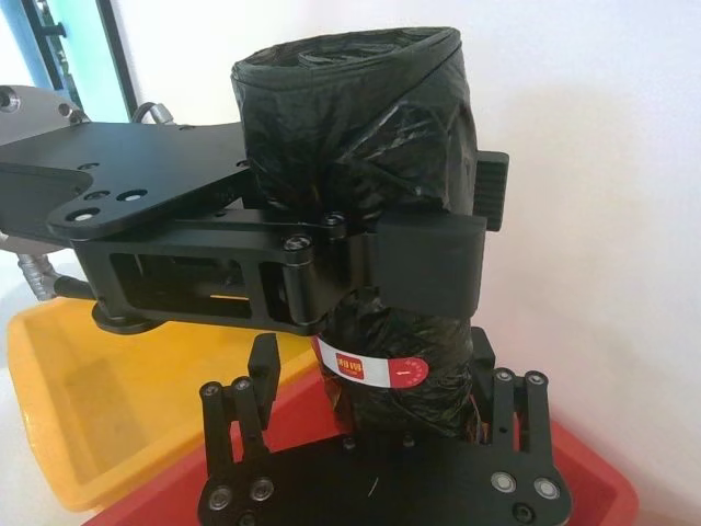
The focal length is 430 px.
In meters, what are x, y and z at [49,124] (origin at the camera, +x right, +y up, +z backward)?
(-0.103, 0.047, -0.145)

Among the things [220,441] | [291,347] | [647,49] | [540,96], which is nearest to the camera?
[220,441]

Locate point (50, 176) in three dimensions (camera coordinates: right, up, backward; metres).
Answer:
(-0.078, 0.022, -0.110)

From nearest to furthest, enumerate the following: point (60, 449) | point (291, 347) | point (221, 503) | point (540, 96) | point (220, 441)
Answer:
1. point (221, 503)
2. point (220, 441)
3. point (540, 96)
4. point (60, 449)
5. point (291, 347)

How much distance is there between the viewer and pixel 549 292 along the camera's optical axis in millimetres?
243

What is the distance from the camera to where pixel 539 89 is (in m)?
0.203

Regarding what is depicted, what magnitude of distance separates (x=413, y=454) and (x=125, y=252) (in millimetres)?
82

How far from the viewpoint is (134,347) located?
37.8cm

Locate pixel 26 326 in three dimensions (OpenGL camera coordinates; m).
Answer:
(-0.234, -0.045, -0.306)

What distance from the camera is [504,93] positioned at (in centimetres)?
21.8

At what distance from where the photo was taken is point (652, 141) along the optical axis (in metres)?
0.174

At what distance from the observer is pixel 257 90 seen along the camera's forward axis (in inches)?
2.96

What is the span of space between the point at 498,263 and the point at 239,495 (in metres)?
0.209

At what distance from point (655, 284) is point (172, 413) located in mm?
324

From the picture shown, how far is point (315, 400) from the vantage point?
28.7cm

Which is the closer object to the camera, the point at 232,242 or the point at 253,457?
the point at 232,242

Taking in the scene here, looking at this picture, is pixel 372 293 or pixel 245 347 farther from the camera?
pixel 245 347

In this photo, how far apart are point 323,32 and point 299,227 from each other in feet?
0.898

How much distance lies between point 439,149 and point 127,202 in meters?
0.061

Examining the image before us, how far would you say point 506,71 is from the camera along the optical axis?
0.212m

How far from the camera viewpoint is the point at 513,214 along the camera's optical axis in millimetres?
242

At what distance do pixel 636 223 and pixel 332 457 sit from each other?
16.9cm

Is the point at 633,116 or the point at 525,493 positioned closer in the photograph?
the point at 525,493
